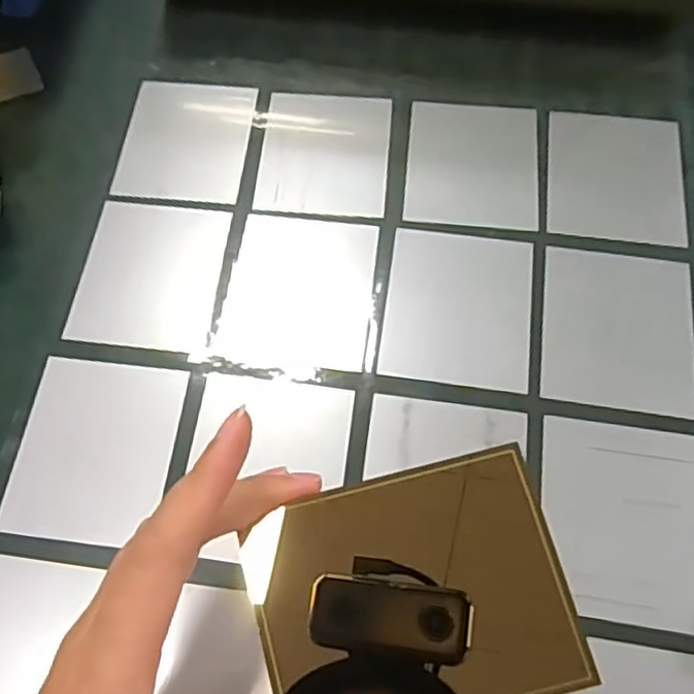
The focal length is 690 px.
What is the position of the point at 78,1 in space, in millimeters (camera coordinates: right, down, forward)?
(-193, -241, 507)

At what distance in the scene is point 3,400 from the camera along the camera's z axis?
0.353 m

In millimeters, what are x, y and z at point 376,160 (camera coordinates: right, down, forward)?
(15, -112, 449)

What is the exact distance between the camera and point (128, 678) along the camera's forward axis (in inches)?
6.84

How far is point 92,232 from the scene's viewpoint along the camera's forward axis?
16.26 inches

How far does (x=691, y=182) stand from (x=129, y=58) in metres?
0.369

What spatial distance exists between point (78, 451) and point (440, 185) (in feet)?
0.871

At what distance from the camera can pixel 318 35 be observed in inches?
20.04

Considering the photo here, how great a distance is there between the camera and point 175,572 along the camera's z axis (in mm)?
186

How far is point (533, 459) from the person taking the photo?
35.4 cm

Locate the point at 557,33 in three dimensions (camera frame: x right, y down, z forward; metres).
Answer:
(0.139, -0.209, 0.514)

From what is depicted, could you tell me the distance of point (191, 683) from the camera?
0.960 ft

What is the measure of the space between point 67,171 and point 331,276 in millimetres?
181

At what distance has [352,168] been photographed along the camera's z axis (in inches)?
17.50

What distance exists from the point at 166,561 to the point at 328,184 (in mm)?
300

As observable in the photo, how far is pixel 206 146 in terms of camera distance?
44.9 cm
